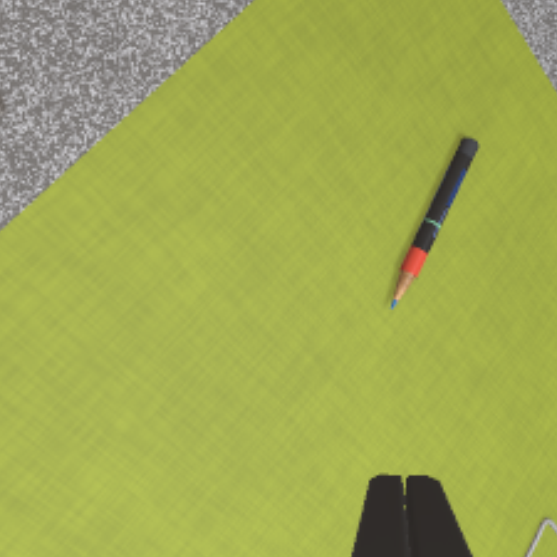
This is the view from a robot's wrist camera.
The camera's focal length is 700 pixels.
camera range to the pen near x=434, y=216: 14.5 in
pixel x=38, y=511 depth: 12.1 in
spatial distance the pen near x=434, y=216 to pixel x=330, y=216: 2.3 in
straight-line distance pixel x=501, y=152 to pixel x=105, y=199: 8.9 in
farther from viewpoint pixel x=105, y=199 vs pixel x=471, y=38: pixel x=471, y=38
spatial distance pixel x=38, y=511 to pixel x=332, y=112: 9.0 in
